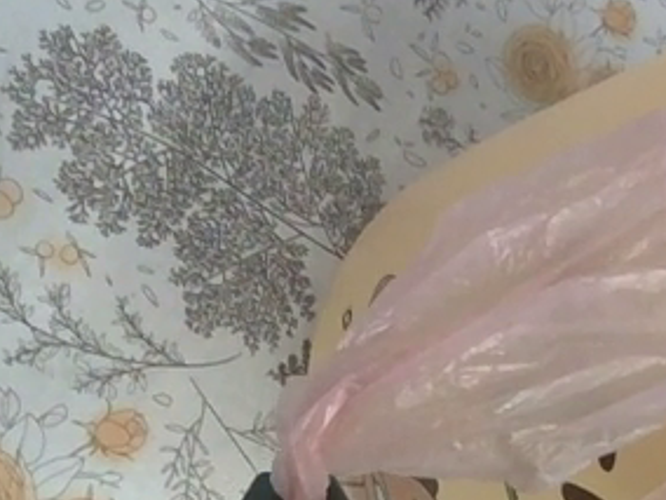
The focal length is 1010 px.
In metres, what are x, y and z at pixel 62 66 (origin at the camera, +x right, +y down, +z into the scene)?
(-0.099, -0.066, 0.374)

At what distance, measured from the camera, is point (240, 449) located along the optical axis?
15.06 inches

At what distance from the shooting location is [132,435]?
36.6 cm

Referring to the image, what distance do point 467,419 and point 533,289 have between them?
2.0cm

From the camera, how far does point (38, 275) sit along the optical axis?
14.15 inches

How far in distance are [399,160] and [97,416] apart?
164 mm

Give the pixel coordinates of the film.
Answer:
(655, 287)

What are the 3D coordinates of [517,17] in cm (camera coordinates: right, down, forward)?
(8.2, -10.2, 46.4)

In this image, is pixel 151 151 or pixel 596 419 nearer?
pixel 596 419

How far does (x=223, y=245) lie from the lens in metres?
0.391

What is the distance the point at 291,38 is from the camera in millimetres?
415

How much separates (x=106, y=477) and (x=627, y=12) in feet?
1.059

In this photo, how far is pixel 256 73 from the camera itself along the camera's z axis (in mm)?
406

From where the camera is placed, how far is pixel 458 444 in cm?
12.7

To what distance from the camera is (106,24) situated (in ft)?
1.256

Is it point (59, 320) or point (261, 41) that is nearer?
point (59, 320)

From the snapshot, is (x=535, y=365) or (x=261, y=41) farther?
(x=261, y=41)

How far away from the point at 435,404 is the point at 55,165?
27.1cm
